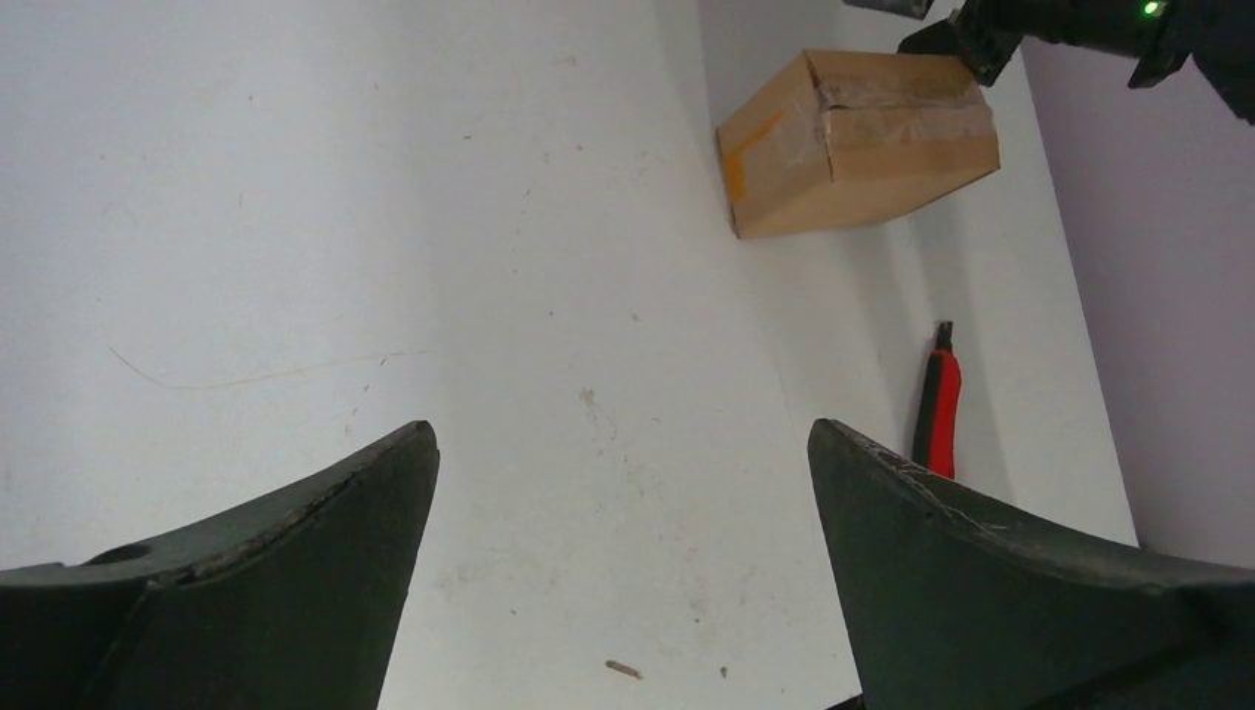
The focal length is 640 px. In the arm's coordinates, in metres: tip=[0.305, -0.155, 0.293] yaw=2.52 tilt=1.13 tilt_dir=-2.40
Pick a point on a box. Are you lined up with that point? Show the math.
Box: at (860, 136)
Where the gripper would land, going straight down: (447, 466)
Gap right in the image ≈ 0.246 m
Gap up in the image ≈ 0.223 m
Image right, in the arm's axes = (cos(yaw), sin(yaw)) = (cos(2.52), sin(2.52)) = (-0.813, 0.582)
Image up, in the arm's axes = (-sin(yaw), cos(yaw)) = (-0.582, -0.813)
Move = gap right × image right + gap up × image up = 0.246 × (-0.813, 0.582) + 0.223 × (-0.582, -0.813) = (-0.330, -0.038) m
Goal = tip + move = (0.305, -0.155) + (-0.330, -0.038) = (-0.025, -0.193) m
Distance to move = √((-0.330)² + (-0.038)²) = 0.332 m
Lined up (within 0.02 m)? 0.332 ≥ 0.02, so no
